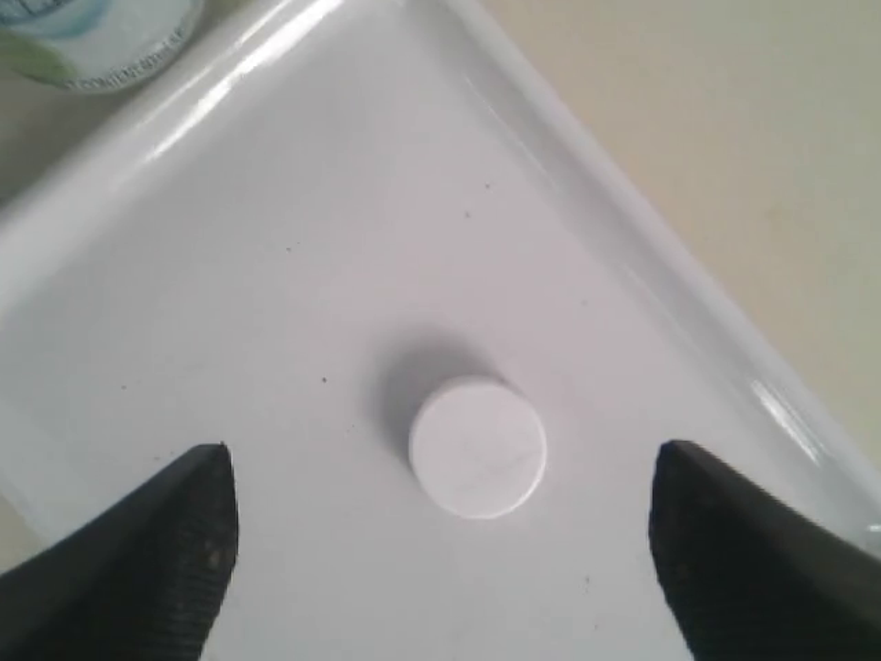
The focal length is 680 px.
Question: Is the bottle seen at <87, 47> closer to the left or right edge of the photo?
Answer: Left

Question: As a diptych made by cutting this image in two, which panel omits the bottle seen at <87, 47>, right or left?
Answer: Right

